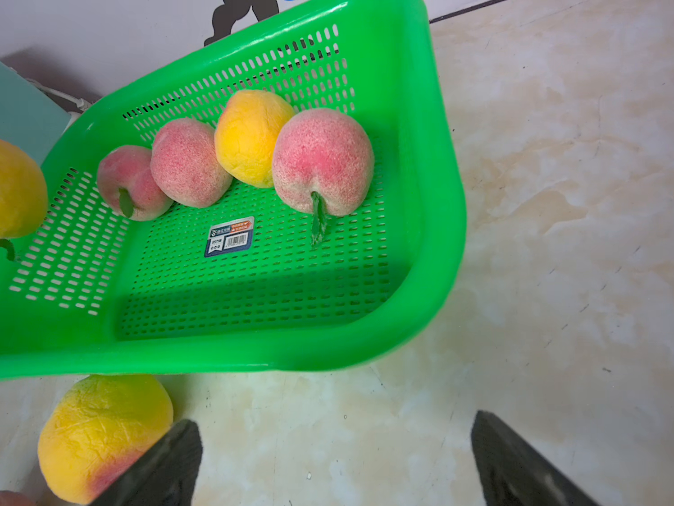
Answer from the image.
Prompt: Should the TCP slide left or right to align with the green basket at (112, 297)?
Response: My answer: left.

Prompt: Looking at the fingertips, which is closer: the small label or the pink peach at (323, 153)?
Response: It's the pink peach.

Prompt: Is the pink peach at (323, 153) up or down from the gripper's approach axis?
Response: In the end effector's frame, the vertical direction toward the pink peach at (323, 153) is up.

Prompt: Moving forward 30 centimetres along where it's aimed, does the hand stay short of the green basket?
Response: No

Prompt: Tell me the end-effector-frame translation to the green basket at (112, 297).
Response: Go 23.9 centimetres to the left, 8.7 centimetres down and 20.7 centimetres forward.

